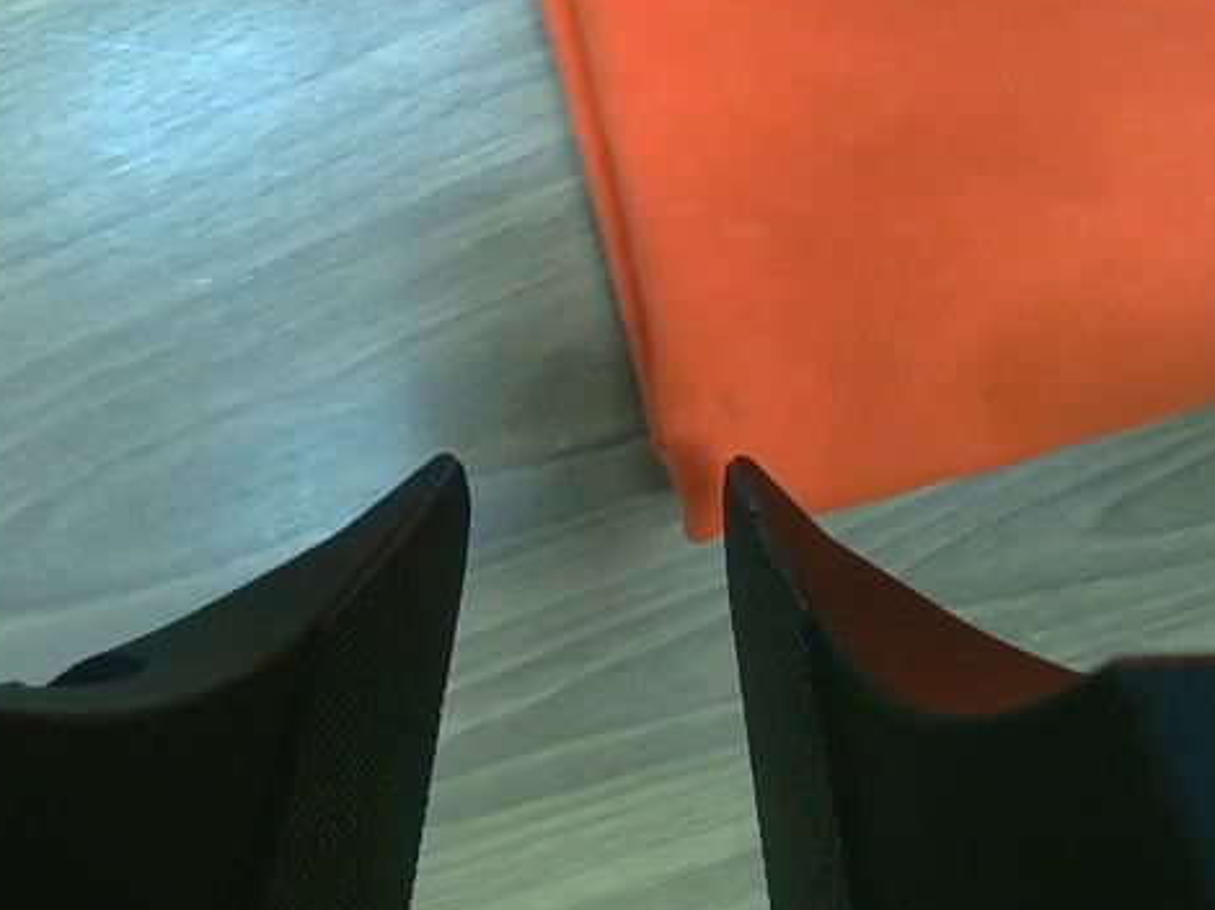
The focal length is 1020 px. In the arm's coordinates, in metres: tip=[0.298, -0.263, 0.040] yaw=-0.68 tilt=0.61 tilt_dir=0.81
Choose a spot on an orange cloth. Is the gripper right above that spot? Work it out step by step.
Orange cloth: pixel (1006, 71)
Where the gripper would land: (586, 422)
Error right in the image ≈ 0.061 m
Error up in the image ≈ 0.058 m
Image right, in the arm's axes = (cos(yaw), sin(yaw)) = (cos(-0.68), sin(-0.68)) = (0.778, -0.629)
Image up, in the arm's axes = (-sin(yaw), cos(yaw)) = (0.629, 0.778)
Move = error right · image right + error up · image up = 0.061 · (0.778, -0.629) + 0.058 · (0.629, 0.778) = (0.084, 0.007) m
Goal = tip + move = (0.298, -0.263) + (0.084, 0.007) = (0.382, -0.256) m
Length of the move = √(0.084² + 0.007²) = 0.084 m
Lined up (within 0.02 m)? 0.084 ≥ 0.02, so no
